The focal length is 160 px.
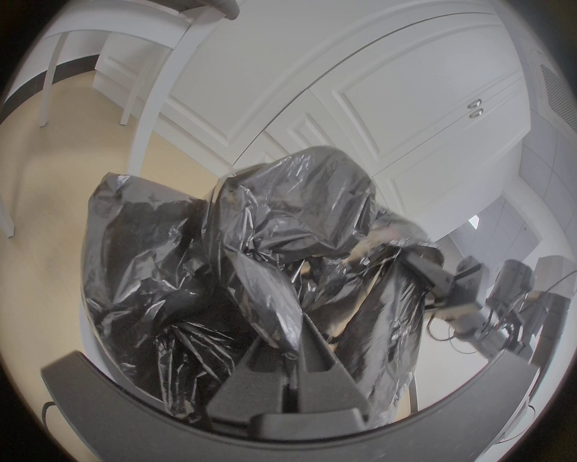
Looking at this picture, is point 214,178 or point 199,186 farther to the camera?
point 214,178

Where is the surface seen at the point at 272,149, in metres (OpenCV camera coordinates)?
(-0.054, -0.279, 0.490)

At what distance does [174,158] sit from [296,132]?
0.428m

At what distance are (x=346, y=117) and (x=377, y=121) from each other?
11.2 centimetres

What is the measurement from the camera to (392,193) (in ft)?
1.997

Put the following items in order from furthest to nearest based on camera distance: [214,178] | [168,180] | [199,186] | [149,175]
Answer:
[214,178] > [199,186] > [168,180] > [149,175]

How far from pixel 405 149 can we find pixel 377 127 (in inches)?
6.15

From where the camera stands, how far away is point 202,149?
1.578 feet

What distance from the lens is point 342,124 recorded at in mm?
422

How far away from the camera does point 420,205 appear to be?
2.124 ft

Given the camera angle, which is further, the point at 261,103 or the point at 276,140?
the point at 276,140

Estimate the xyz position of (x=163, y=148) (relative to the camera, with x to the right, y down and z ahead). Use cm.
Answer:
(-43.8, -29.2, 41.5)

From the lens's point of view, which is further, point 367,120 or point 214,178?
point 214,178

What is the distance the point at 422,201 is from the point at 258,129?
0.811 m

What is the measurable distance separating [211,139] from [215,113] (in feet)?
0.299

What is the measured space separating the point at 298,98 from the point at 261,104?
0.109m

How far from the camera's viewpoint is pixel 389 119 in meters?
0.392

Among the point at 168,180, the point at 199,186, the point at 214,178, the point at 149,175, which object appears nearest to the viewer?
the point at 149,175

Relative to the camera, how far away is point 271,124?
1.389ft

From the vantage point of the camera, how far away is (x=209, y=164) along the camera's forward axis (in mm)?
525

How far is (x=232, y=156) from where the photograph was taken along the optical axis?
0.503m

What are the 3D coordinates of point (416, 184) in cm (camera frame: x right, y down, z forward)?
(57.9, -21.3, 56.6)

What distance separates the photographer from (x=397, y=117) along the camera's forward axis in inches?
15.01
